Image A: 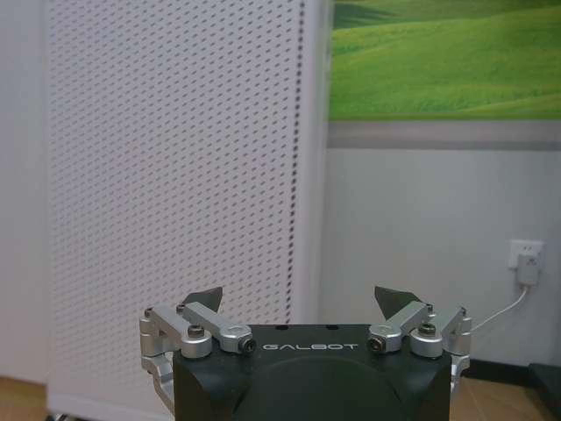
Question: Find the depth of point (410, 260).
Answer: ~106.7 centimetres

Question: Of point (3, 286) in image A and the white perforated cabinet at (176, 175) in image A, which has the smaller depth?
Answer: the white perforated cabinet at (176, 175) in image A

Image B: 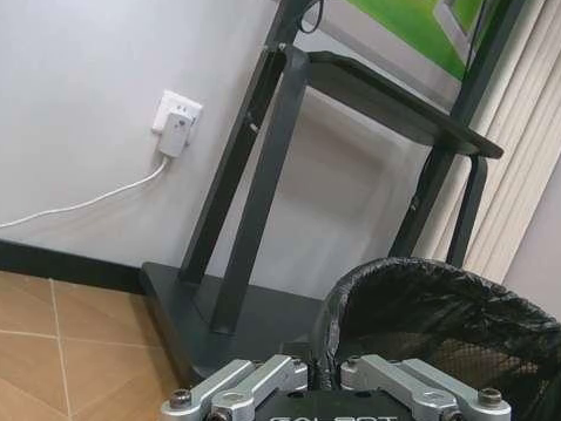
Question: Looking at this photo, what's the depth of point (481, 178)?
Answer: ~103.1 centimetres

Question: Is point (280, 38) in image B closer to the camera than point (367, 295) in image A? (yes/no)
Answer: yes

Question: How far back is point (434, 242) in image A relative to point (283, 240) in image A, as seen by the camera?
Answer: ~44.2 centimetres

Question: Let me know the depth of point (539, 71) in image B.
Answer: ~121.3 centimetres

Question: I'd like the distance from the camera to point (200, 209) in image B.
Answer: ~103.7 centimetres

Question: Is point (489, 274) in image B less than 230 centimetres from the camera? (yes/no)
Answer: yes

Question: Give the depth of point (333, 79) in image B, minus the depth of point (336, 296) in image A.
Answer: -26.6 centimetres

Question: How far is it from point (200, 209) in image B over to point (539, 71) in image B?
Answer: ~94.8 centimetres

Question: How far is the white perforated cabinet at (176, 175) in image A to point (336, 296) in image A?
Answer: ~70.8 centimetres

